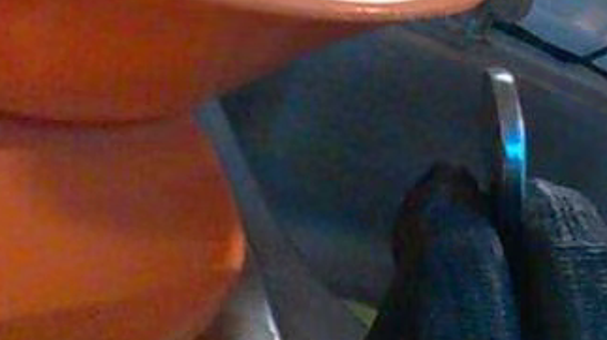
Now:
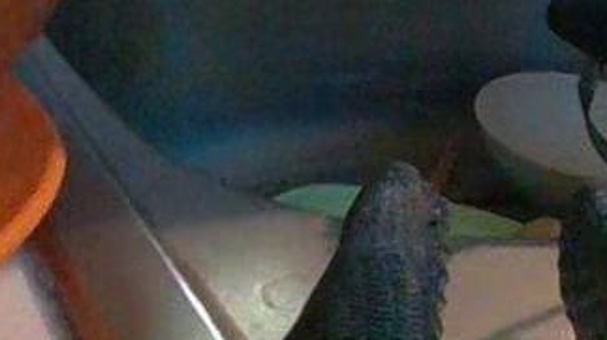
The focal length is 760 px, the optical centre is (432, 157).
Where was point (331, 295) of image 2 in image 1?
on the gripper
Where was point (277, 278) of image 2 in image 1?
out of view
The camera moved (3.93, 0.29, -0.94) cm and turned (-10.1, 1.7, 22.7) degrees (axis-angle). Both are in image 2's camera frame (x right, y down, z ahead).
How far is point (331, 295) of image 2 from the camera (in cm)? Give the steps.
Match in image 1: it moves with the camera, so can't triangulate
Estimated depth ≈ 7.4 cm
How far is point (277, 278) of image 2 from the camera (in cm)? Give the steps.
Match in image 1: out of view, so can't triangulate
Estimated depth ≈ 15.9 cm
